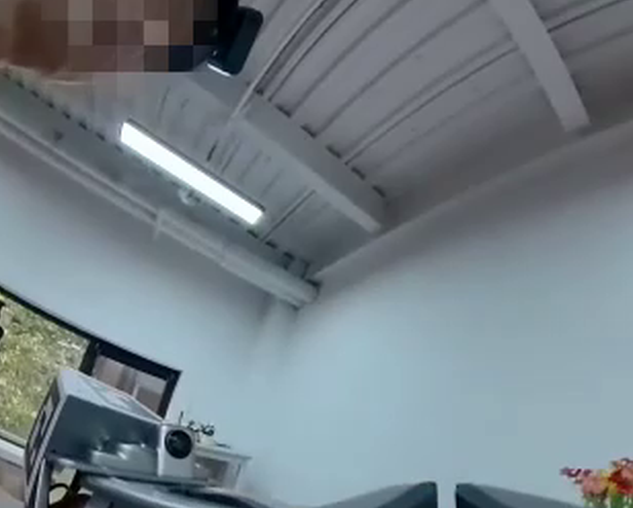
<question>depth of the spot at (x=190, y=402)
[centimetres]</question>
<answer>I'd estimate 311.8 centimetres.</answer>
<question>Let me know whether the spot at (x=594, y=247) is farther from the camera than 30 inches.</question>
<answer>Yep.</answer>
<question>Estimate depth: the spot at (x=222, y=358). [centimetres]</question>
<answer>341.0 centimetres.</answer>
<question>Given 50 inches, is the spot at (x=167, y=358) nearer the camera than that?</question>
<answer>Nope.</answer>
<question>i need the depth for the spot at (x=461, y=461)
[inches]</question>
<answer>About 39.8 inches.</answer>
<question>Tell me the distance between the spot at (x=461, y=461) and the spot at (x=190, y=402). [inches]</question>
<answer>That's roughly 115.0 inches.</answer>
